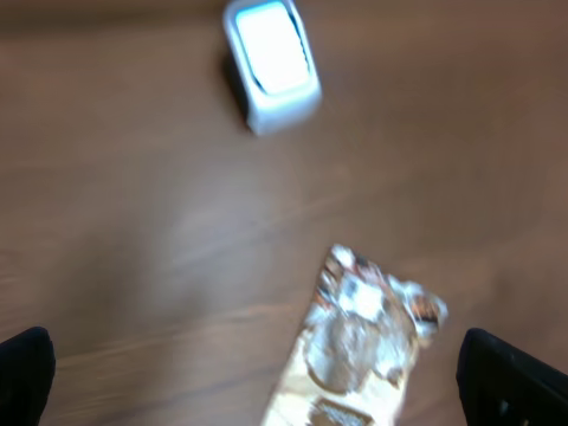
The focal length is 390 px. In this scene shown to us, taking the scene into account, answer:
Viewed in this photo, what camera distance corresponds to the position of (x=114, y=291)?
1.364 ft

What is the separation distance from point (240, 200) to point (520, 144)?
449 millimetres

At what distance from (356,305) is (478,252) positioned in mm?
217

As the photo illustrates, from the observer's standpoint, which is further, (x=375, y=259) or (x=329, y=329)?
(x=375, y=259)

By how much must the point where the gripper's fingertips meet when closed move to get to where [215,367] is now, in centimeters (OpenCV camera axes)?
(-6.9, 14.3, 33.9)

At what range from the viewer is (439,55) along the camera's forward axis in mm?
608

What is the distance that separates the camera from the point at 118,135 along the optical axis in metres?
0.447

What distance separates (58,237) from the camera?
408 mm

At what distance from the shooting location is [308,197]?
19.84 inches

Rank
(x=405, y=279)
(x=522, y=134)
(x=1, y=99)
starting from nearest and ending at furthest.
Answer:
1. (x=1, y=99)
2. (x=405, y=279)
3. (x=522, y=134)

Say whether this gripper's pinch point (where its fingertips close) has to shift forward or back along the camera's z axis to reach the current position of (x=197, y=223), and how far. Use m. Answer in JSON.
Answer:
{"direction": "forward", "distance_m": 0.362}

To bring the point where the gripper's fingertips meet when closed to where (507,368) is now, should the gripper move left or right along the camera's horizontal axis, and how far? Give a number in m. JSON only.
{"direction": "right", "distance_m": 0.052}

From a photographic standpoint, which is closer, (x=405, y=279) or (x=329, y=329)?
(x=329, y=329)

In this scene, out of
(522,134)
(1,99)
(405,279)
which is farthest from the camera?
(522,134)

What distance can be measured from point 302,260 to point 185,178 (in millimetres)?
178

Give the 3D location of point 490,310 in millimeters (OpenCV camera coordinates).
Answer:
(283, 135, 553)

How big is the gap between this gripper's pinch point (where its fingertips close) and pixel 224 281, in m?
0.368

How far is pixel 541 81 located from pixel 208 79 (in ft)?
1.775

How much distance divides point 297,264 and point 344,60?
0.299 meters

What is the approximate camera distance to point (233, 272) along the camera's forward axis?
0.459 m

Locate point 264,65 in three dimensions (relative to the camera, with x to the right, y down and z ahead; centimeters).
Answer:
(-2.3, -16.8, 43.7)

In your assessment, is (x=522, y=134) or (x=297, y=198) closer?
(x=297, y=198)

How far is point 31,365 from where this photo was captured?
7.9 centimetres

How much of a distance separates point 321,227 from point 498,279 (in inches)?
10.72

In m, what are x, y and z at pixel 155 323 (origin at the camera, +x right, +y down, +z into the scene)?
(-0.145, 0.125, 0.423)

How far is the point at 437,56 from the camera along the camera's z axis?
60.6 cm

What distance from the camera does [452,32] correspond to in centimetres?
62.3
